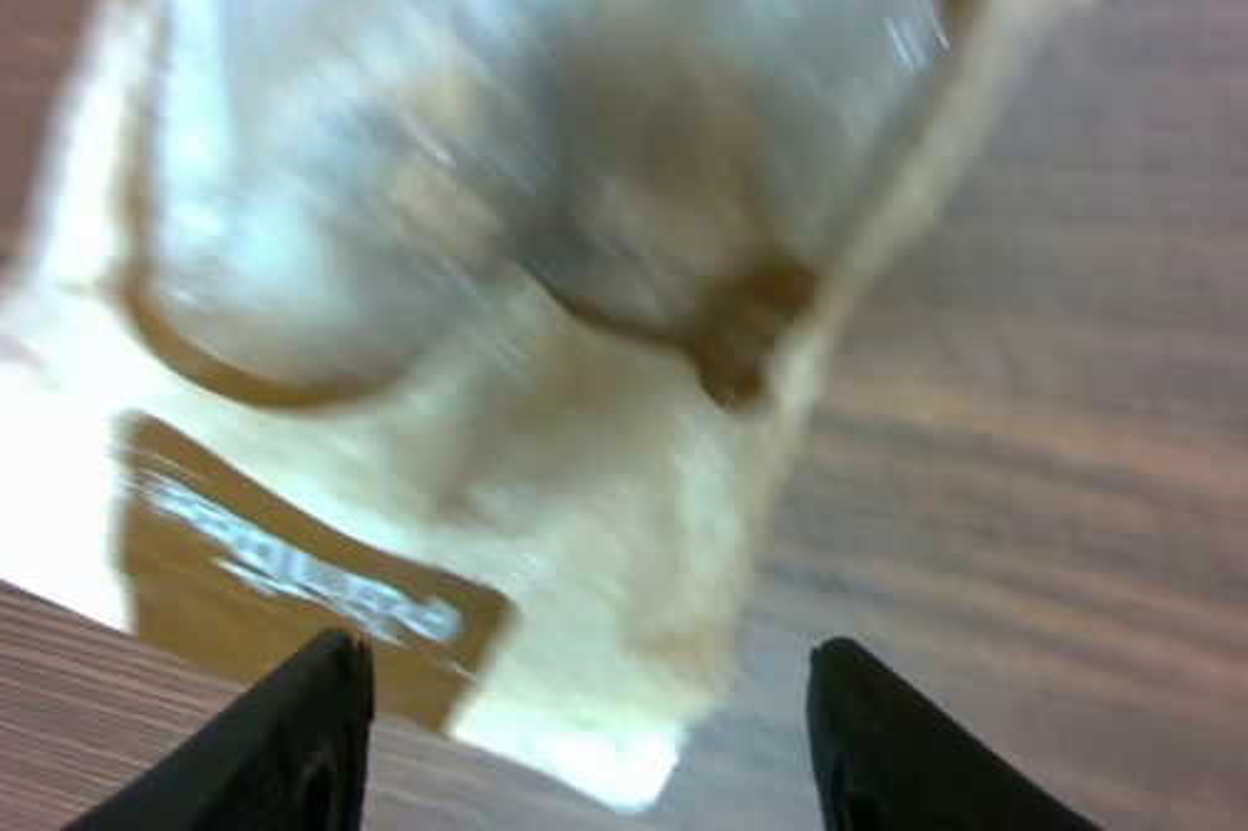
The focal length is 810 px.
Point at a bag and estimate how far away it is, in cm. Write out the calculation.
Pixel: (485, 189)
Opposite edges: (95, 13), (818, 396)
Size in the image = √((818 - 95)² + (396 - 13)²) = 818 px
Physical size ≈ 14.3 cm
Depth = focal length × physical size / size in the image = 810 × 14.3 / 818 = 14.2 cm
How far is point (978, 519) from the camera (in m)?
0.137
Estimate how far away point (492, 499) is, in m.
0.154
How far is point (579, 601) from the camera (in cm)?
15.7
